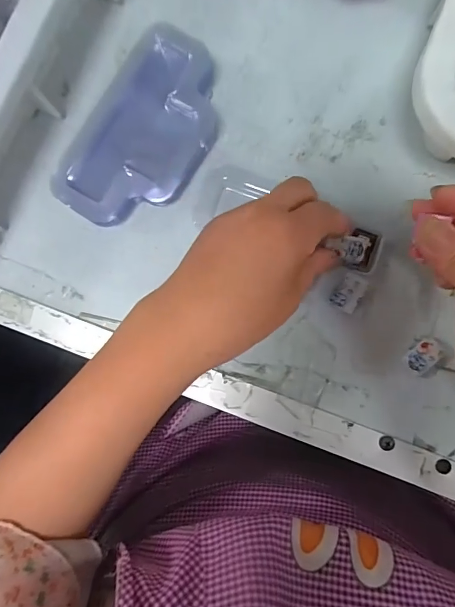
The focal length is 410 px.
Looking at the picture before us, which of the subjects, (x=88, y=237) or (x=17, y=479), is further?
(x=88, y=237)

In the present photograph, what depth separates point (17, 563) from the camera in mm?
217

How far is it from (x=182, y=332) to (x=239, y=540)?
11.2 cm

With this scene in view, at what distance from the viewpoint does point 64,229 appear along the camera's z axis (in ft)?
1.009

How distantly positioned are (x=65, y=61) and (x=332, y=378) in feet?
1.022

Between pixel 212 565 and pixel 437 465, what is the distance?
6.69 inches

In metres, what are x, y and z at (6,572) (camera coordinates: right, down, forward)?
(-0.113, 0.138, 0.212)

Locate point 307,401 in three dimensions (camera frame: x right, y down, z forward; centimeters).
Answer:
(5.6, 6.8, 28.9)

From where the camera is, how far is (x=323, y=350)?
291mm

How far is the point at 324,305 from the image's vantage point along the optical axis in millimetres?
289

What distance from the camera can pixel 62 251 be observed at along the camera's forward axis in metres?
0.306

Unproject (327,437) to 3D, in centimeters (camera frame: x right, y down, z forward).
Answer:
(6.9, 9.2, 28.5)

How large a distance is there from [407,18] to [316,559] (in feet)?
1.182

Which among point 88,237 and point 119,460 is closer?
point 119,460

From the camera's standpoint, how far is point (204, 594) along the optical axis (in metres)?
0.189

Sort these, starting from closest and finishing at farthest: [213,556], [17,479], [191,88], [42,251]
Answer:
[213,556], [17,479], [191,88], [42,251]

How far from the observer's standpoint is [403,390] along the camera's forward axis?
0.288 m

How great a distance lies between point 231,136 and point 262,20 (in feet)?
0.303

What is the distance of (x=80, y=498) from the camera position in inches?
9.53

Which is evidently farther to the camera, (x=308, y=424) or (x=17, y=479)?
(x=308, y=424)

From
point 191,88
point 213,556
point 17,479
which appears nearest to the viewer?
point 213,556

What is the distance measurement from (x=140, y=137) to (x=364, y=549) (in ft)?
0.946

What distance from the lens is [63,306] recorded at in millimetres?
305
